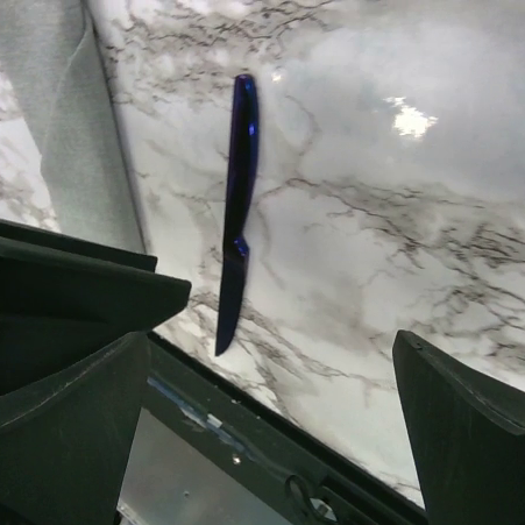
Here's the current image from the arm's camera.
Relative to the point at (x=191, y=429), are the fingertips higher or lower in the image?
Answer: higher
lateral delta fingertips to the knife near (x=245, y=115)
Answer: left by 0.015 m
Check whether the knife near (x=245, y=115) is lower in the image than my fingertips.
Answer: no
